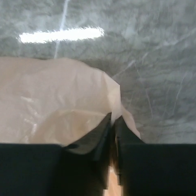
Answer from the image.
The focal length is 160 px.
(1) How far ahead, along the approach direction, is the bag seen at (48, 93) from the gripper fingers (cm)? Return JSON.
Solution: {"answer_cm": 4.1}
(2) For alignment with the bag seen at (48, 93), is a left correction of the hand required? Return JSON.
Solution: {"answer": true}
